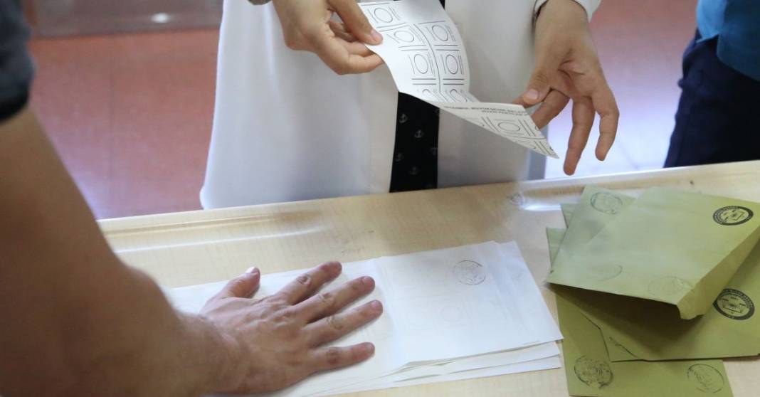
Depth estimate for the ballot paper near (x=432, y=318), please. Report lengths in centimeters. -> Somewhere near 112.2 cm.
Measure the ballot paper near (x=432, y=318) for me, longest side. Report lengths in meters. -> About 0.386 m, I think.
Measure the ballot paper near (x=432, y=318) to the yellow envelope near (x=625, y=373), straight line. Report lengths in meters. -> approx 0.202 m
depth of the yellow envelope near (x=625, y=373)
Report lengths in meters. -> 1.075 m, roughly.
